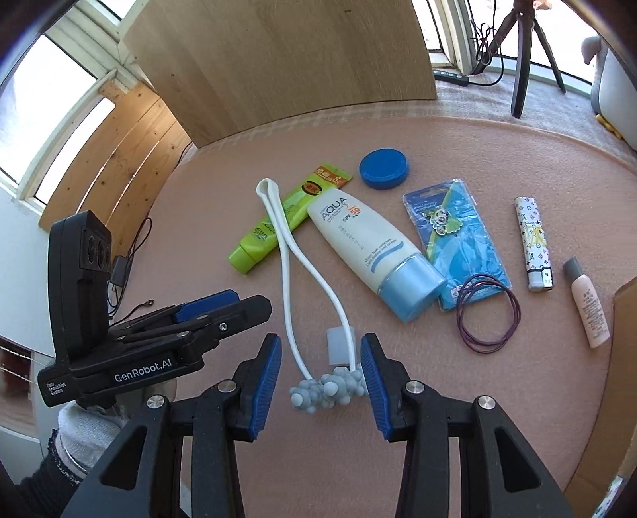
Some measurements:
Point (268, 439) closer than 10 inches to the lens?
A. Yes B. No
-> A.
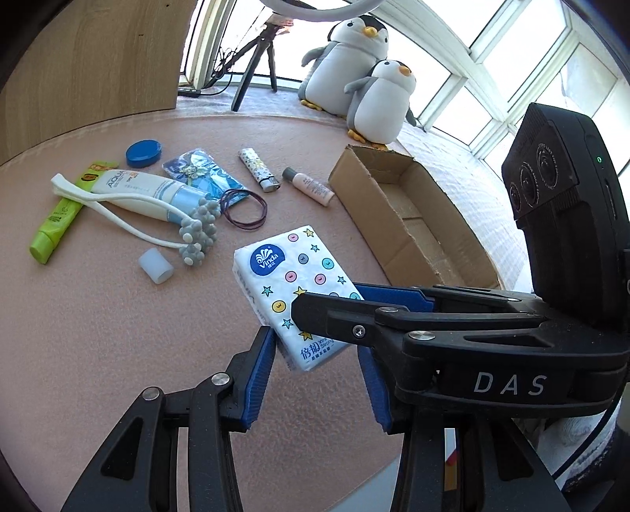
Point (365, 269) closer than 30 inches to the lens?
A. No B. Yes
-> B.
